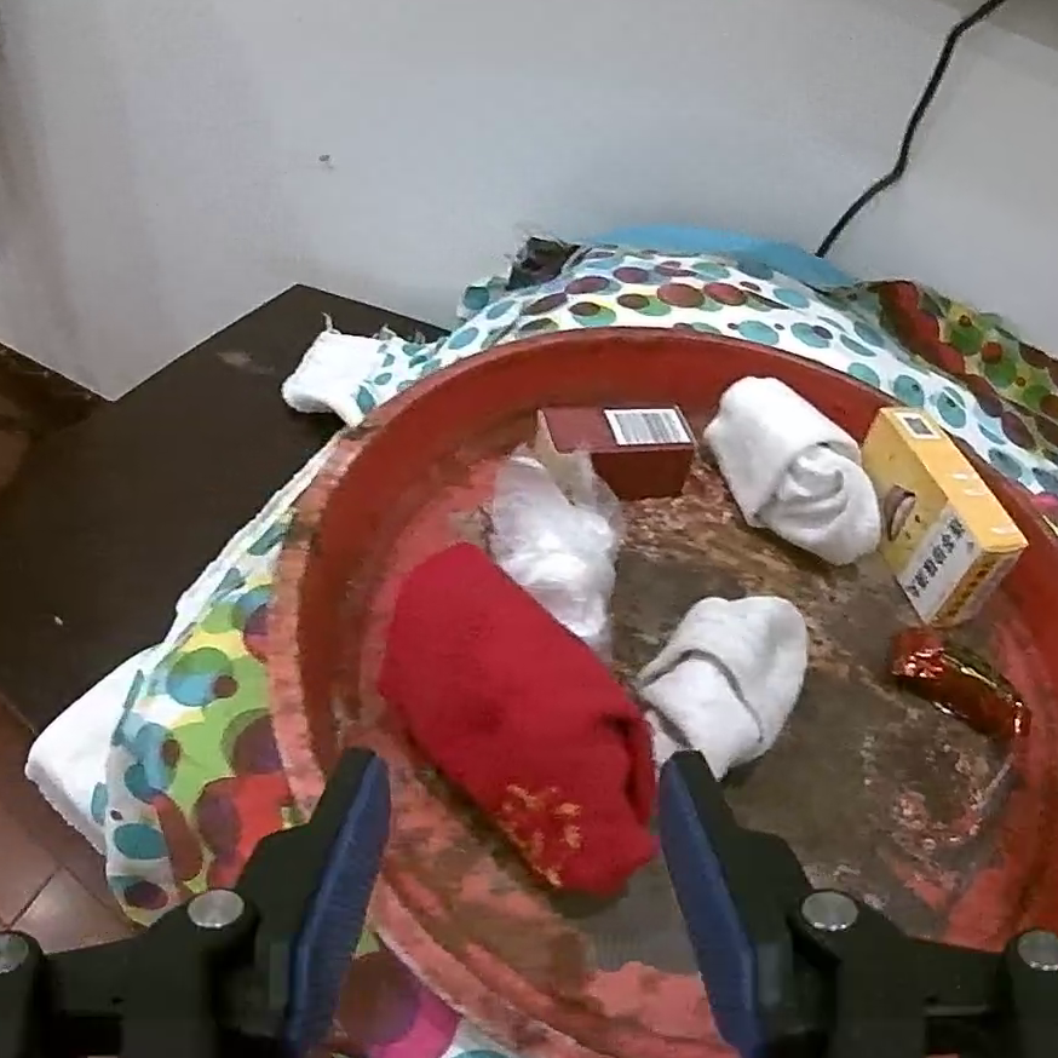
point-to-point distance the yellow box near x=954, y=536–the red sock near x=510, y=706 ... 19.9 centimetres.
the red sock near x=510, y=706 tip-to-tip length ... 9.8 centimetres.
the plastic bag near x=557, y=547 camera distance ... 24.7 centimetres.
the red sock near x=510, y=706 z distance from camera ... 18.0 centimetres.
